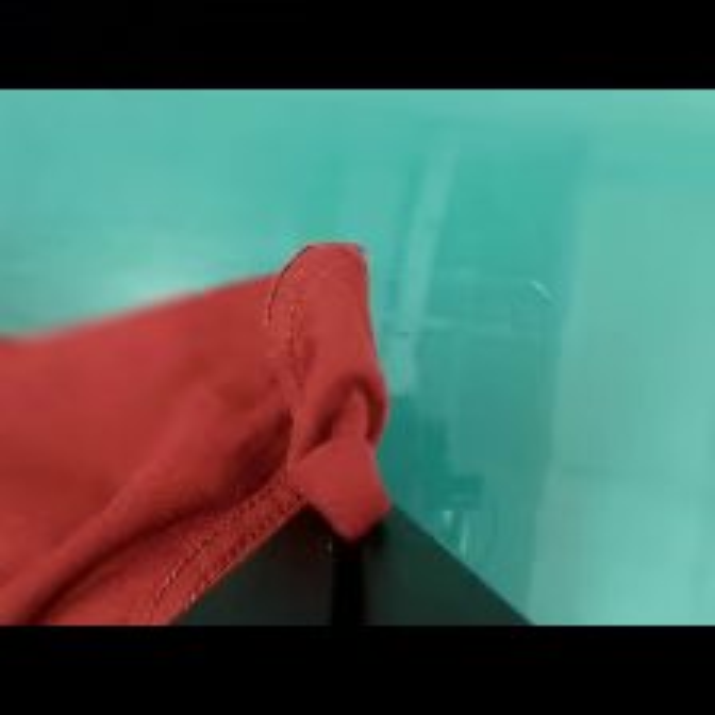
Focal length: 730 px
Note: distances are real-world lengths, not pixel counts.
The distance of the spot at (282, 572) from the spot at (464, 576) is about 3.0 centimeters.
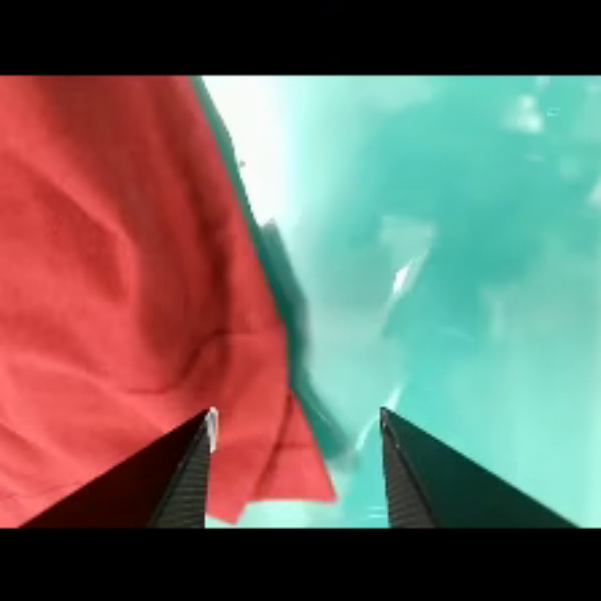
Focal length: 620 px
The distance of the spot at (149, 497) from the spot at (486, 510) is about 6.2 centimeters.
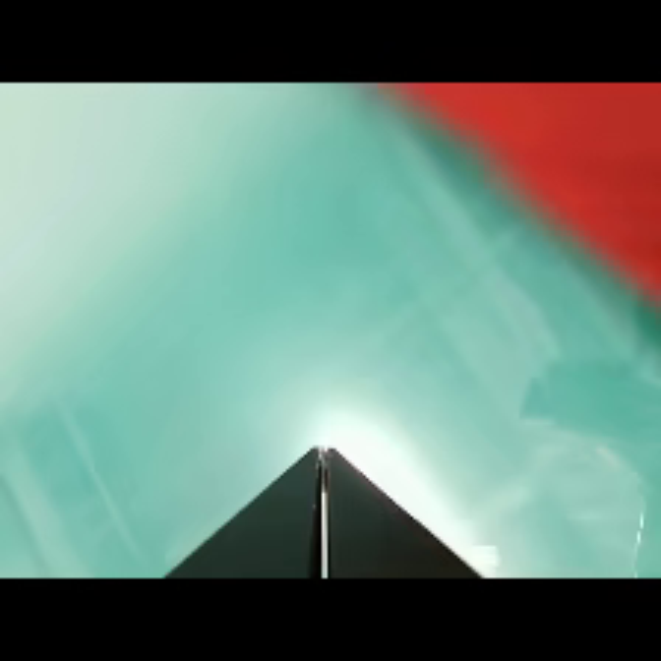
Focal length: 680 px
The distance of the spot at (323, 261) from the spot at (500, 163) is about 10.6 centimeters.
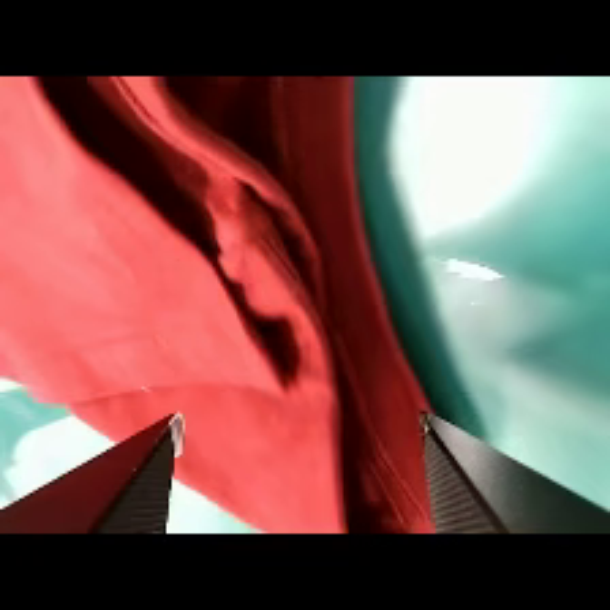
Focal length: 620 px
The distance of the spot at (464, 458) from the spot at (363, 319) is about 7.0 centimeters.
